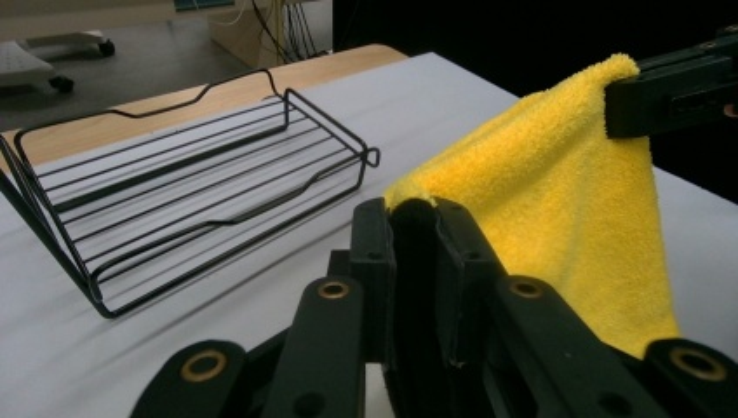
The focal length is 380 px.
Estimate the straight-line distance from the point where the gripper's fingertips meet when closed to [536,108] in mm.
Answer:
73

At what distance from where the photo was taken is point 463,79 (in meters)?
0.511

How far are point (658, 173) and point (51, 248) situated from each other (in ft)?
1.672

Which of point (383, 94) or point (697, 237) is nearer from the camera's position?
point (697, 237)

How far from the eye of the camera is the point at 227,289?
23.8cm

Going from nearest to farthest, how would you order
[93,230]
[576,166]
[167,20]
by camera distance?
[576,166] → [93,230] → [167,20]

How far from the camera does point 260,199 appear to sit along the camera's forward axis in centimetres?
29.8

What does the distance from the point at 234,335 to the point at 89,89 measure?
66.52 inches

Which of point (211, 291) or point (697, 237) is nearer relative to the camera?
point (211, 291)

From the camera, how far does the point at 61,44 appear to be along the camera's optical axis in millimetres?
1671

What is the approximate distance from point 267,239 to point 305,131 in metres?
0.139

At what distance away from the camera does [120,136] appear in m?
0.354

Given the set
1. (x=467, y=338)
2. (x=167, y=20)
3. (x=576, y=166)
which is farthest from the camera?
(x=167, y=20)

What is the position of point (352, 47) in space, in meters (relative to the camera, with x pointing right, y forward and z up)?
(-0.067, 1.479, 0.633)

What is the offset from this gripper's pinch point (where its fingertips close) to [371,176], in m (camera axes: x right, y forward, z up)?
(-0.008, 0.223, 0.036)

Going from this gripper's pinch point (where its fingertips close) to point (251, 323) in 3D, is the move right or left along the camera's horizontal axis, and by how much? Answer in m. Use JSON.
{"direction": "left", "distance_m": 0.080}

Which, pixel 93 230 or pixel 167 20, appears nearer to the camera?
pixel 93 230

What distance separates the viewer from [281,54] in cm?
162.7

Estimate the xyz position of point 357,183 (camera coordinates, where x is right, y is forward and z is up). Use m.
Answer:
(-0.010, 0.320, 0.022)

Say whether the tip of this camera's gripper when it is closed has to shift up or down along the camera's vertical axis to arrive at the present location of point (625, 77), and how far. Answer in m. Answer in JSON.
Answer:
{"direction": "up", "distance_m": 0.058}

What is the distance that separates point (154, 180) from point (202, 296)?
122mm

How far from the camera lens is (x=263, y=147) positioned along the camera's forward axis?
1.131ft

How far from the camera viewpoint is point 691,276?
295 mm

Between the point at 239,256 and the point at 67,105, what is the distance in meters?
1.563

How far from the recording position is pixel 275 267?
25.5cm

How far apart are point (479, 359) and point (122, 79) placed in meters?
1.891

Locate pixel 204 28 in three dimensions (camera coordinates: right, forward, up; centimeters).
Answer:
(-88.0, 200.0, 96.2)
